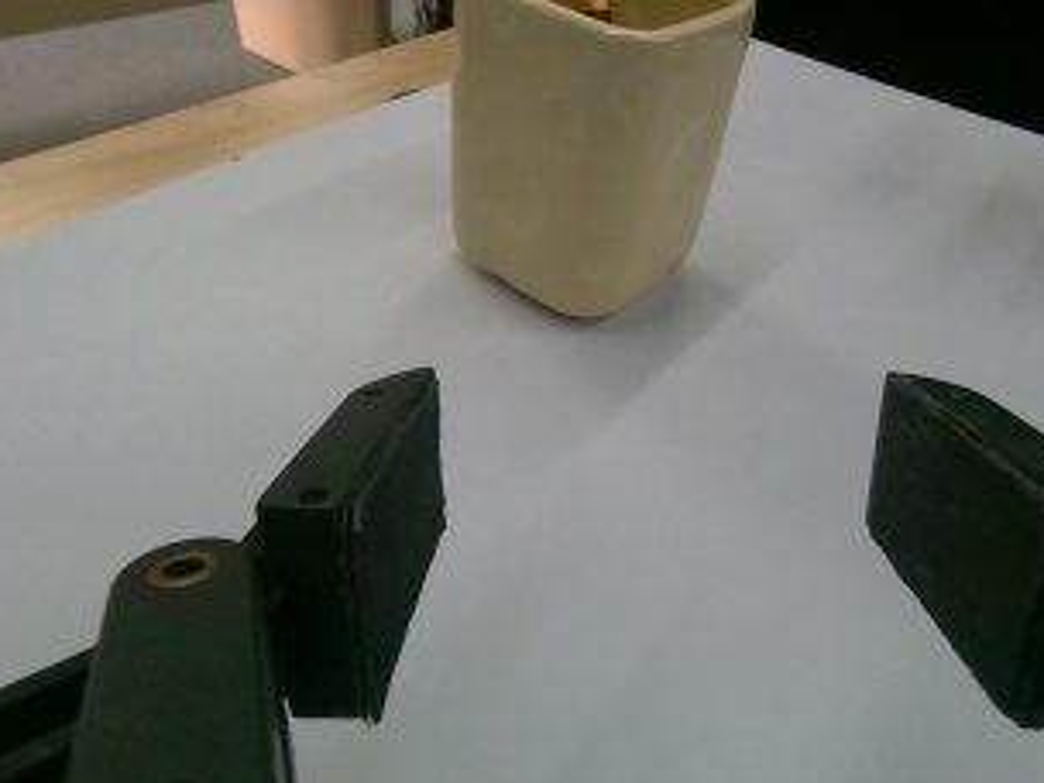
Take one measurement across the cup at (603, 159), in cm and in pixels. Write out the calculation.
Actual size ≈ 9.7 cm
Edges: (455, 159), (719, 159)
Size in the image = 719 - 455 = 264 px
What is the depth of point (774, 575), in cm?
21.8
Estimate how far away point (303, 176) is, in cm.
34.5
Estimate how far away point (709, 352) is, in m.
0.288
